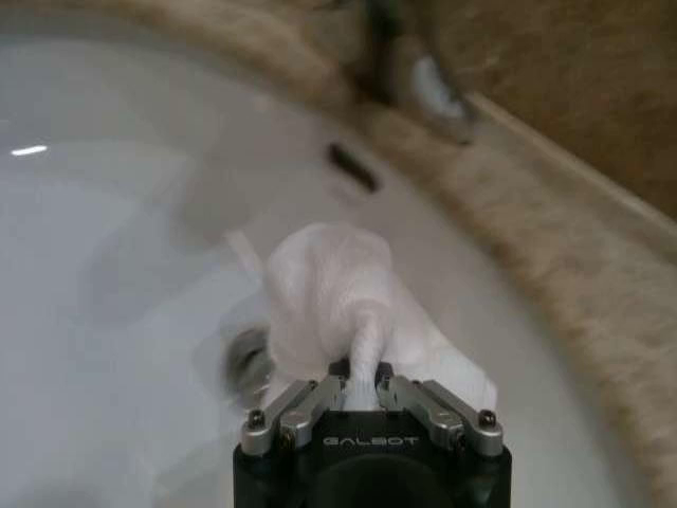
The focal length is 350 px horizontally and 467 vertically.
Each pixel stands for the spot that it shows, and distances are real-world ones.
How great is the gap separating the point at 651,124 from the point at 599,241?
0.282 ft

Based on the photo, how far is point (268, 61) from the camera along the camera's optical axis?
0.867ft

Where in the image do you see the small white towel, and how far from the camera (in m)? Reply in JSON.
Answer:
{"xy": [339, 286], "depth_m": 0.200}

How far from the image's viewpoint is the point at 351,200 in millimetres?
284

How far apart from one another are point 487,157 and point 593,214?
0.278 ft

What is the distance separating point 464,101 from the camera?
0.26 metres

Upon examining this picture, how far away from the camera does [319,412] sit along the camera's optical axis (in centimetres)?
13.8

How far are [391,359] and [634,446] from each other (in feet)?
0.38

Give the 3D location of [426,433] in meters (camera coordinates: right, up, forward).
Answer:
(0.032, -0.050, 0.129)

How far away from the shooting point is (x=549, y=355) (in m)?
0.19

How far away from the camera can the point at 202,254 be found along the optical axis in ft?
1.05

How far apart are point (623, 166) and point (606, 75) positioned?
0.06 meters

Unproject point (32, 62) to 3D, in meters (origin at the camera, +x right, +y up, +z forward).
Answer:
(-0.232, 0.108, 0.256)

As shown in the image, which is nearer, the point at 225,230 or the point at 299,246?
the point at 299,246

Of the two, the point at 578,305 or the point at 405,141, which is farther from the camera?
the point at 405,141

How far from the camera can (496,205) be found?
8.97 inches

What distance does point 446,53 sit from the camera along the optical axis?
30.3 cm

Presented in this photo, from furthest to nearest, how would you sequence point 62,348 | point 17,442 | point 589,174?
point 589,174 > point 62,348 > point 17,442

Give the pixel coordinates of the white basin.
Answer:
(106, 265)
